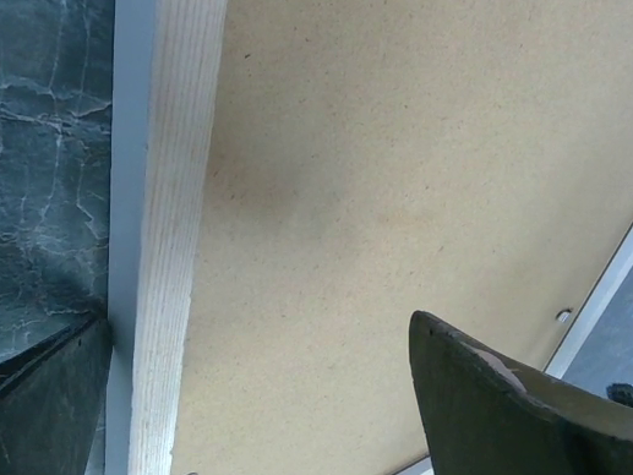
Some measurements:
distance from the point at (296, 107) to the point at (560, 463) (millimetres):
104
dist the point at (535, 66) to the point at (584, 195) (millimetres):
113
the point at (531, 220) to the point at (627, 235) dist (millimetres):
141
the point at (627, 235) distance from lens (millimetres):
367
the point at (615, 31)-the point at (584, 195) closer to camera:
point at (615, 31)
